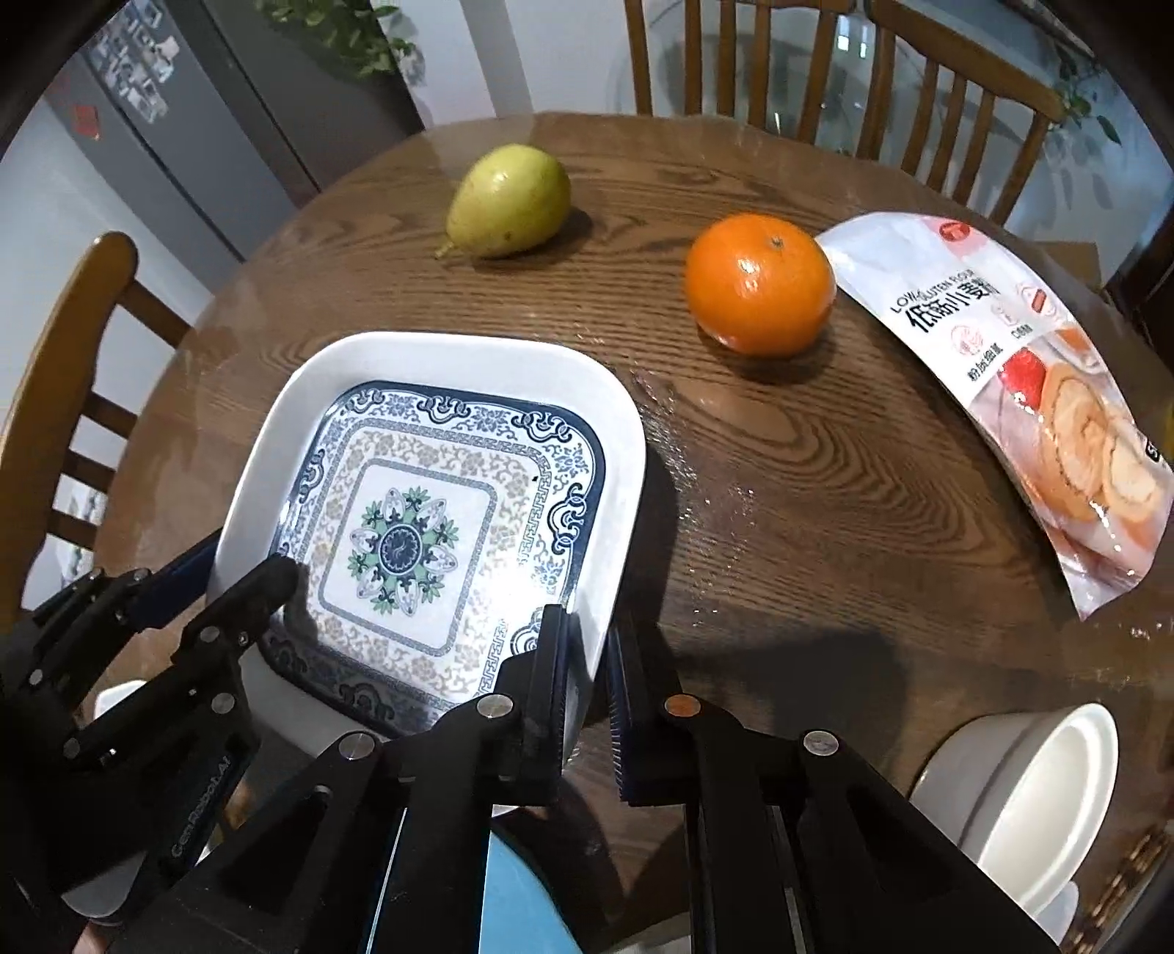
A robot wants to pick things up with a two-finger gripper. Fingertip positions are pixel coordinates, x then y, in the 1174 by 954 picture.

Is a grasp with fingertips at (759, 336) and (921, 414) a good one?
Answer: No

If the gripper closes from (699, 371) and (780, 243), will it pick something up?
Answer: Yes

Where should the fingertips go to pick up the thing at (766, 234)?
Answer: [[655, 273], [854, 334]]

